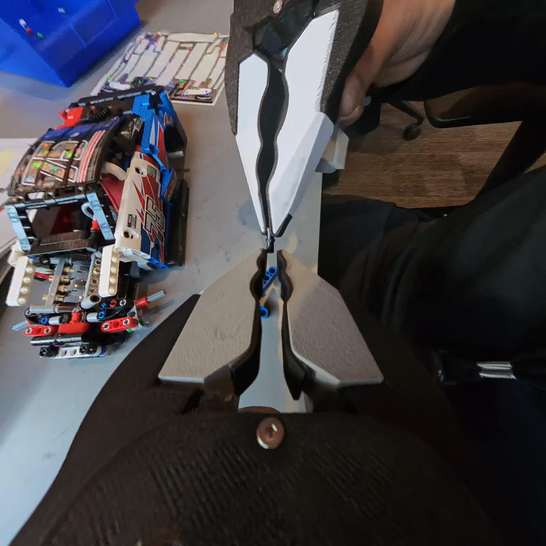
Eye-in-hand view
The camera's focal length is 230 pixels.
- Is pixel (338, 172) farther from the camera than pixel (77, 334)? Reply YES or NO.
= YES
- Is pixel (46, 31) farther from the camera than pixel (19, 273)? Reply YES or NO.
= YES
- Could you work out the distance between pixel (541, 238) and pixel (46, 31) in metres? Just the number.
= 0.793
